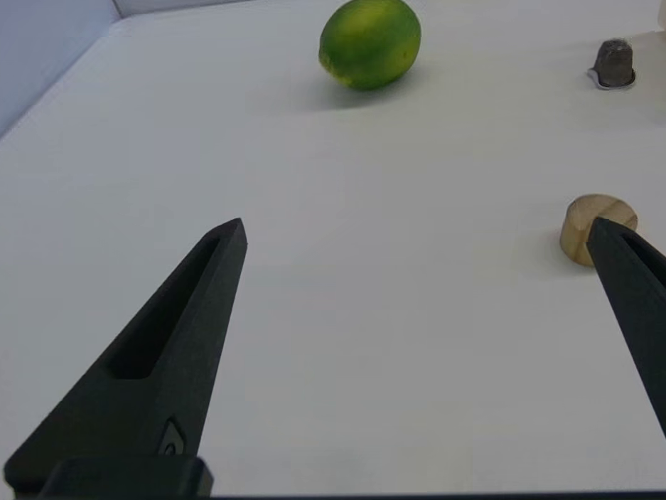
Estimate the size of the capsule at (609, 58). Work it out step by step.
Physical size ≈ 3.6 cm
Edge pixels: (607, 40), (614, 90)
Size in the image = sqrt((614 - 607)^2 + (90 - 40)^2) = 50 px
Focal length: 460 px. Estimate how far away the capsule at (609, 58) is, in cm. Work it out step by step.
Distance from the camera = focal length * physical size / size in the image = 460 * 3.6 / 50 = 33.1 cm
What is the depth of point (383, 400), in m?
0.188
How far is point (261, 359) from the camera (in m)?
0.208
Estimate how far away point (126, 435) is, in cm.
6.4
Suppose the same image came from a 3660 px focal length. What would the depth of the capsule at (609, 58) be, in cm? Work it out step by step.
Distance from the camera = focal length * physical size / size in the image = 3660 * 3.6 / 50 = 263.5 cm
